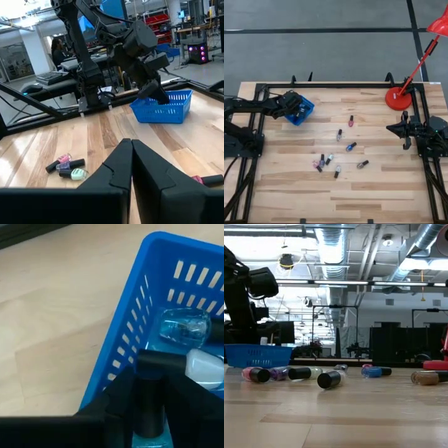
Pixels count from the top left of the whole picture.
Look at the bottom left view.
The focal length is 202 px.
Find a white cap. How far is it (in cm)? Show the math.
Location: (209, 368)
Opposite edges: (186, 356), (223, 380)
Size in the image = √((223 - 186)² + (380 - 356)²) = 44 px
Physical size ≈ 2.8 cm
Depth = focal length · physical size / size in the image = 202 · 2.8 / 44 = 12.9 cm
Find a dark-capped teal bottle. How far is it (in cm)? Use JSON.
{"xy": [150, 422], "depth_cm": 9.5}
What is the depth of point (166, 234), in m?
0.101
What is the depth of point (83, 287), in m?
0.162
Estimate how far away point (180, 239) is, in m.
0.100
